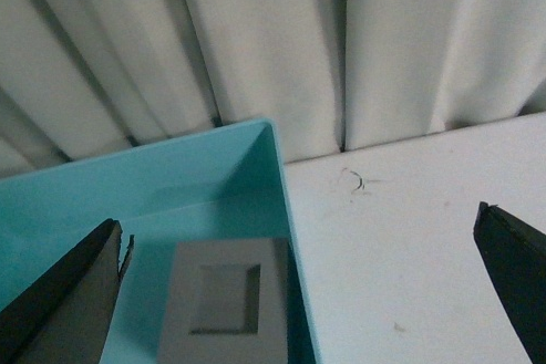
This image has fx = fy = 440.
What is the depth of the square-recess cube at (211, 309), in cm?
31.2
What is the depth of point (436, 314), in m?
0.346
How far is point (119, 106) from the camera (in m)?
0.369
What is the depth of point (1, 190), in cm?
41.0
